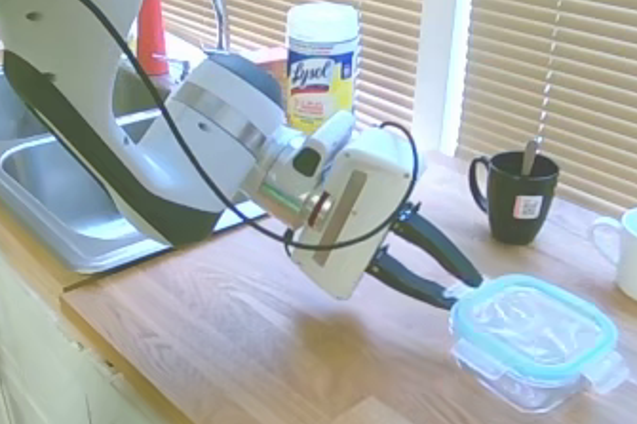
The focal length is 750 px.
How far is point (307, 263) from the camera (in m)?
0.792
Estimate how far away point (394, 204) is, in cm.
68.5
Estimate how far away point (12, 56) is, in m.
0.498
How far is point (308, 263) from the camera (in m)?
0.790
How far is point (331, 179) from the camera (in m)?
0.695
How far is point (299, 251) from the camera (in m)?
0.787
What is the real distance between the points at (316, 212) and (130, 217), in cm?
18.1
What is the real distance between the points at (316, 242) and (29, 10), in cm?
38.7
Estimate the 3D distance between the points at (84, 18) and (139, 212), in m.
0.187
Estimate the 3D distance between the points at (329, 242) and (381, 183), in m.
0.107
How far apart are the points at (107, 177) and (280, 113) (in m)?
0.168
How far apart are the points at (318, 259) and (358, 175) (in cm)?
12.7
